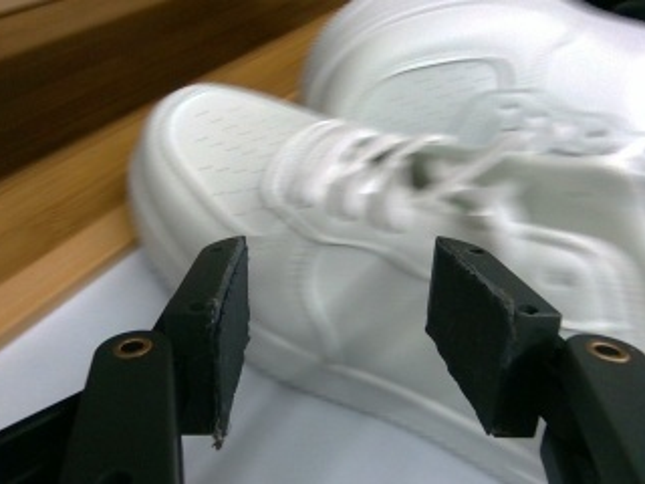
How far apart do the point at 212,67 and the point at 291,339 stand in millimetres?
220

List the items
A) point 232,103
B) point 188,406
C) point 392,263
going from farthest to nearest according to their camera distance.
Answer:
1. point 232,103
2. point 392,263
3. point 188,406

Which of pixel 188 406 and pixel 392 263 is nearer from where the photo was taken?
pixel 188 406

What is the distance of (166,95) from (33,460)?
0.253 m

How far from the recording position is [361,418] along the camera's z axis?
0.596 ft

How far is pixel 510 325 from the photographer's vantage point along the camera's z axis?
0.073 m

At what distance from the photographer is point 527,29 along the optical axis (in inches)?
8.60

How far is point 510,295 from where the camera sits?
7.8cm

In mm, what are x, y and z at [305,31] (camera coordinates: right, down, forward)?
(-14, -170, 351)

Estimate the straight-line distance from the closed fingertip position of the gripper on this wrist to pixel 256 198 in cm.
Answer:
6.3

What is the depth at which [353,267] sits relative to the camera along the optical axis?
0.501ft

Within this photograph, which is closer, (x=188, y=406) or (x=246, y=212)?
(x=188, y=406)

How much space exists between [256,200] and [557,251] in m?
0.101

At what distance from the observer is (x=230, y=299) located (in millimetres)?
81

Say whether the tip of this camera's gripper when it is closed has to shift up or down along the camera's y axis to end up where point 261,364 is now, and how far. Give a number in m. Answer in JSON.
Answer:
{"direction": "down", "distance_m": 0.043}

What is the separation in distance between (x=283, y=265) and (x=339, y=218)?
0.085ft

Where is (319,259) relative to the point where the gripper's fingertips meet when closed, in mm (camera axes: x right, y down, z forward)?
(-6, 0, 41)

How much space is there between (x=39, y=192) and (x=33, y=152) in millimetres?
30

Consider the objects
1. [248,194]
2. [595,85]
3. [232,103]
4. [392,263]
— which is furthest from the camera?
[595,85]

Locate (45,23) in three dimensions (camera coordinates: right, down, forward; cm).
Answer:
(-19.2, -15.2, 29.0)

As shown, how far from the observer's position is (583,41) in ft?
0.743

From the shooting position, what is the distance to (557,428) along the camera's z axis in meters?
0.071

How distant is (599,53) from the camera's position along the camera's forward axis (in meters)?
0.227

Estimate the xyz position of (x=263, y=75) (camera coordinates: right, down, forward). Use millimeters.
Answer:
(-42, -117, 304)

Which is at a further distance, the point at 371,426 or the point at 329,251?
the point at 371,426

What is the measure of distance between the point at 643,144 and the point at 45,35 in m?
0.363

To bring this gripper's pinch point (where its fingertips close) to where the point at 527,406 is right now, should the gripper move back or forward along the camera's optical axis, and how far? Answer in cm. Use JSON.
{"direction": "back", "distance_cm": 3.6}
